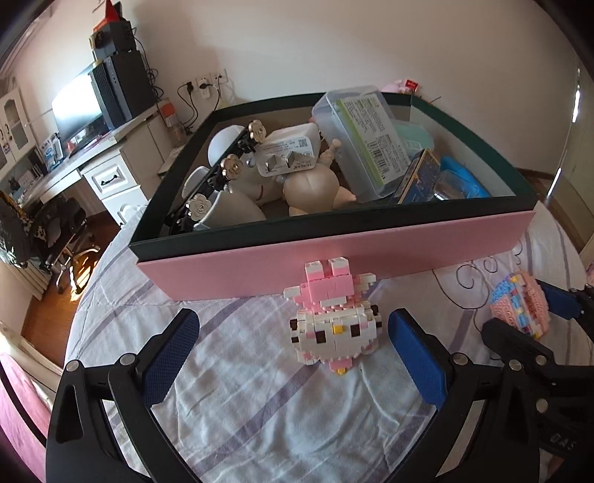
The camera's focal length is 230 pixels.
measured depth of pixel [368, 165]: 14.8 cm
depth to pixel [447, 226]: 10.0 cm
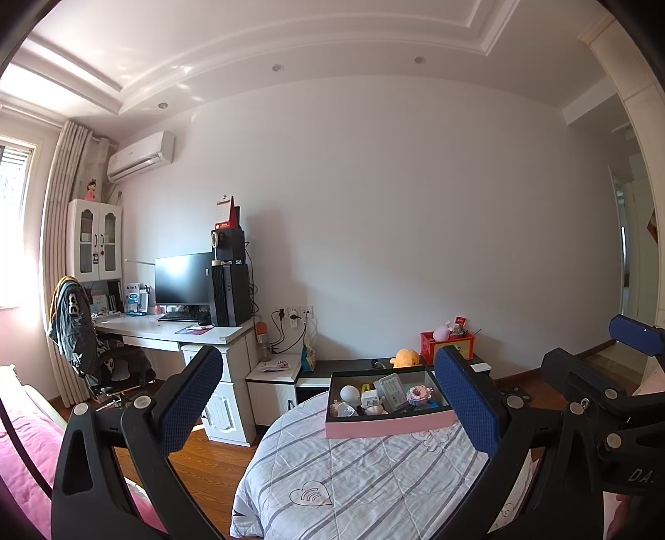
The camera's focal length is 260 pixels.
measured depth of pixel [247, 86]: 166.1 cm
depth to pixel [442, 186]: 162.5 cm
